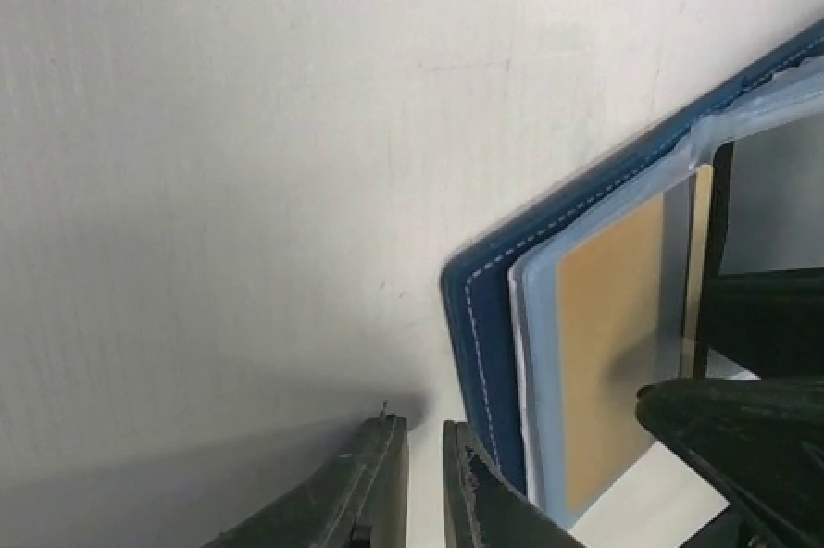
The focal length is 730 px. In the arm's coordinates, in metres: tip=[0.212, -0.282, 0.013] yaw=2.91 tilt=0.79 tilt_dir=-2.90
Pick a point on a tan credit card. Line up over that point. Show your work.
Tan credit card: at (626, 287)
Spot straight below the gripper: (402, 414)
Gap right in the image ≈ 0.063 m
Gap up in the image ≈ 0.012 m
Image right, in the arm's axes = (cos(yaw), sin(yaw)) = (cos(2.91), sin(2.91)) = (-0.973, 0.230)
Image up, in the arm's axes = (-sin(yaw), cos(yaw)) = (-0.230, -0.973)
Move = gap right × image right + gap up × image up = 0.063 × (-0.973, 0.230) + 0.012 × (-0.230, -0.973) = (-0.064, 0.003) m
Target = tip + move = (0.212, -0.282) + (-0.064, 0.003) = (0.148, -0.279) m
Distance to move = √((-0.064)² + 0.003²) = 0.064 m
Lined up to begin with (within 0.02 m)? 0.064 ≥ 0.02, so no
